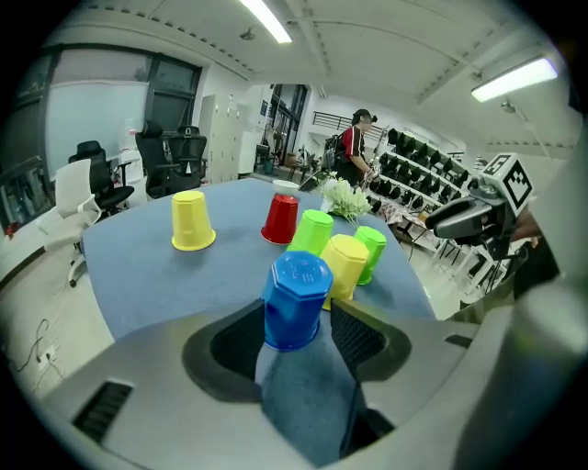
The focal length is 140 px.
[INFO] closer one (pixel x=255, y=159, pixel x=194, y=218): pixel x=194, y=218
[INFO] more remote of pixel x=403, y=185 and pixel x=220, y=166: pixel x=220, y=166
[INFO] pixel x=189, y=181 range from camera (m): 1.4
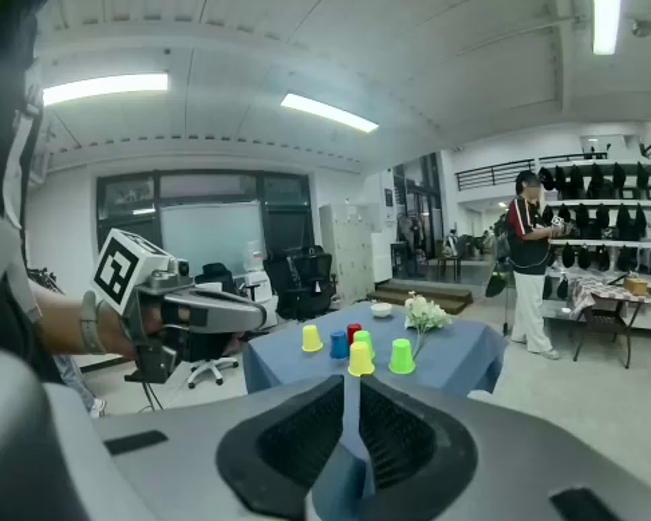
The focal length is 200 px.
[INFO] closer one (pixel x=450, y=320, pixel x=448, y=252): pixel x=450, y=320
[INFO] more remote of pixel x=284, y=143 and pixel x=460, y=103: pixel x=284, y=143
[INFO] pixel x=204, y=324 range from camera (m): 0.2
